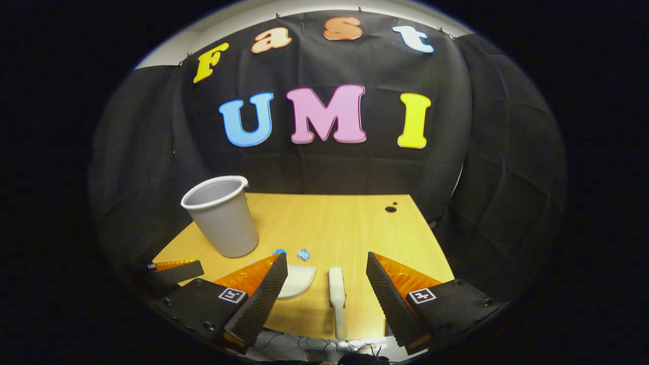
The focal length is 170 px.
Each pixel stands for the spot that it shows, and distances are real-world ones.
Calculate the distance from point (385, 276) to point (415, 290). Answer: 1.0 inches
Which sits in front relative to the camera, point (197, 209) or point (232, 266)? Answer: point (197, 209)
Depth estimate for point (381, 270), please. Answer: 3.8 inches
